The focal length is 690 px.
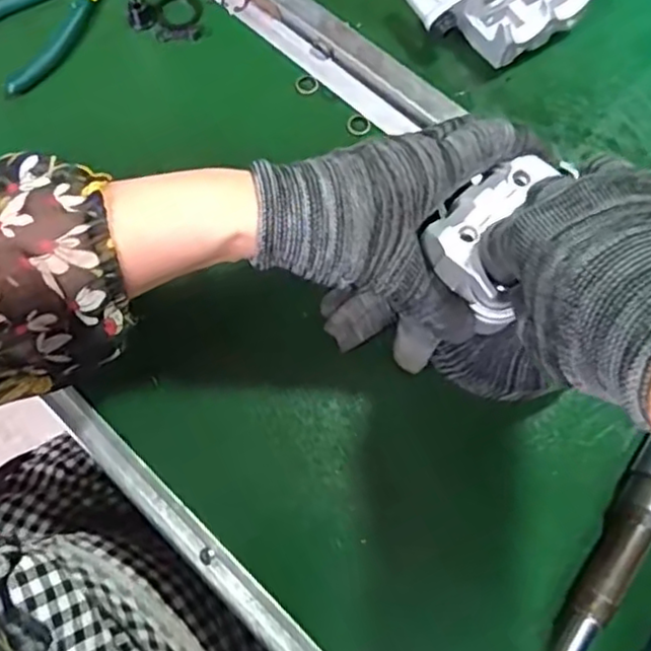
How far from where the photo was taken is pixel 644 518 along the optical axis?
14.12 inches

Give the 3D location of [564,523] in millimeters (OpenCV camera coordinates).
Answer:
(126, 104, 381)

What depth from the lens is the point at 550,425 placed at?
1.295 feet

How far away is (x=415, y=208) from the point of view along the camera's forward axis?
314 mm

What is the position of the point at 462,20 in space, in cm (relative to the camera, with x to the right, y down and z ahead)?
(8.9, -19.8, 43.3)

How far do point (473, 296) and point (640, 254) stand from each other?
0.115 meters

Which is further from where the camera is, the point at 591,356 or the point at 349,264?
the point at 349,264

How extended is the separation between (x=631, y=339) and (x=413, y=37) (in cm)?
32.1

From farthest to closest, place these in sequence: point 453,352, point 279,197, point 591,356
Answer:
1. point 453,352
2. point 279,197
3. point 591,356

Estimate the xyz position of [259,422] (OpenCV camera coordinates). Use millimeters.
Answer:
(-38, 54, 392)

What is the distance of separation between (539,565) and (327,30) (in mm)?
351

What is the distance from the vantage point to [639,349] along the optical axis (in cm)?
21.0

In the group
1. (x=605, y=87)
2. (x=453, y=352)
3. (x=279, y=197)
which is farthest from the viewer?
(x=605, y=87)

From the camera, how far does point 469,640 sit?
363mm

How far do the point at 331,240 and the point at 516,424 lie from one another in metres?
0.165

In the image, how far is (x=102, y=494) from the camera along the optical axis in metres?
0.465

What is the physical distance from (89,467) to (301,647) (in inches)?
8.25

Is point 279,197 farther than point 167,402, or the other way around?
point 167,402

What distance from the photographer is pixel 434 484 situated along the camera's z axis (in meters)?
0.395

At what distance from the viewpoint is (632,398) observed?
215 millimetres

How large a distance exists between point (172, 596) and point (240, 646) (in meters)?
0.059

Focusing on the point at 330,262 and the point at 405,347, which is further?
the point at 405,347

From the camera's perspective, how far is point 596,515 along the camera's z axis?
0.383 metres
